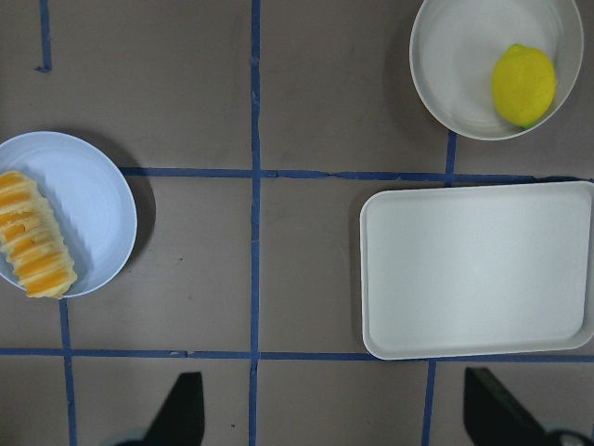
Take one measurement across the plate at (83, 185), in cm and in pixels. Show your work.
Actual size ≈ 18.5 cm
Edge pixels: (40, 132), (114, 275)
Size in pixels = √((114 − 40)² + (275 − 132)²) = 161 px
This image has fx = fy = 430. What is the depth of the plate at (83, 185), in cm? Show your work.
Distance = focal length × actual size / size in pixels = 430 × 18.5 / 161 = 49.4 cm
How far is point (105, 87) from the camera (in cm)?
50.5
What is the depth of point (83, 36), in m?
0.494
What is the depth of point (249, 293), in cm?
55.1
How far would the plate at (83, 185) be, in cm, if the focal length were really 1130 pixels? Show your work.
Distance = focal length × actual size / size in pixels = 1130 × 18.5 / 161 = 129.8 cm
